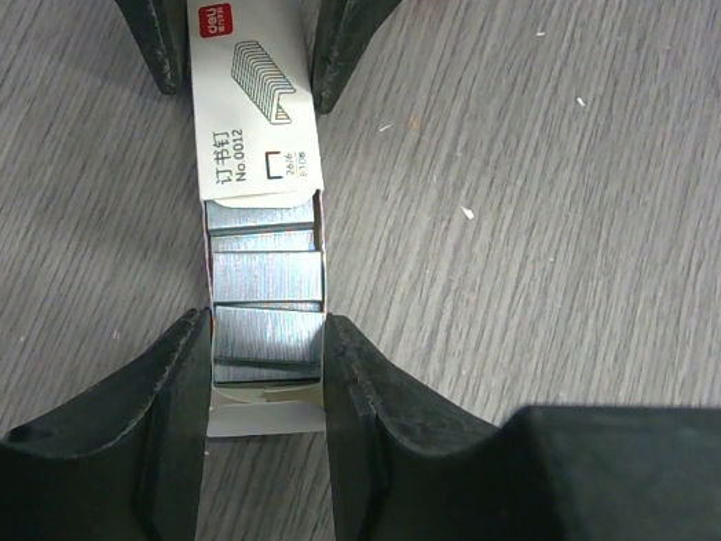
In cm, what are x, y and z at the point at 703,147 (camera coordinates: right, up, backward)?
(9.9, 3.6, -18.8)

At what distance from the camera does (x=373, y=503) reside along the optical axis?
6.6cm

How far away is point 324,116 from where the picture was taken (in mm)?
165

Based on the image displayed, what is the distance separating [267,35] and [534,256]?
0.09 metres

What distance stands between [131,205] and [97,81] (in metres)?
0.04

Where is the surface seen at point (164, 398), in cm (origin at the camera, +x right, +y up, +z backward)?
(-2.9, -1.9, -8.5)

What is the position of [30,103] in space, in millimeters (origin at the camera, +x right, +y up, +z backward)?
(-89, 45, -149)

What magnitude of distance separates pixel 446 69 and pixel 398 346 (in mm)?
81

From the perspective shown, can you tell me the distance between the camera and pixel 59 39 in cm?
15.3

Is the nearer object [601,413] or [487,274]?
[601,413]

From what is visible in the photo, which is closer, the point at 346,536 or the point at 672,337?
the point at 346,536

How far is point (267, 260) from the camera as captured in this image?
13.9 centimetres

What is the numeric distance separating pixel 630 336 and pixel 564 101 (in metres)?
0.07

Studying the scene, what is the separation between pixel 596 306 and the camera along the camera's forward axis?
0.566 feet

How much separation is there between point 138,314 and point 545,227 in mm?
113

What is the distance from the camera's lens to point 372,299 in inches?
6.29

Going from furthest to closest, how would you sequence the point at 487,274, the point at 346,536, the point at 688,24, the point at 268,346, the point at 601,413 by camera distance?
1. the point at 688,24
2. the point at 487,274
3. the point at 268,346
4. the point at 346,536
5. the point at 601,413

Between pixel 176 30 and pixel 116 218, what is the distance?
5.0 centimetres

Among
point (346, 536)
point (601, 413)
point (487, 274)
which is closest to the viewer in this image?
point (601, 413)

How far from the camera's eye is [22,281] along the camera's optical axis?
0.14 m

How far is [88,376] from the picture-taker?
0.14 m

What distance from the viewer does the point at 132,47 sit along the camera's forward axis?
157mm

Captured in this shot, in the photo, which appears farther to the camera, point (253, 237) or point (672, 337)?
point (672, 337)
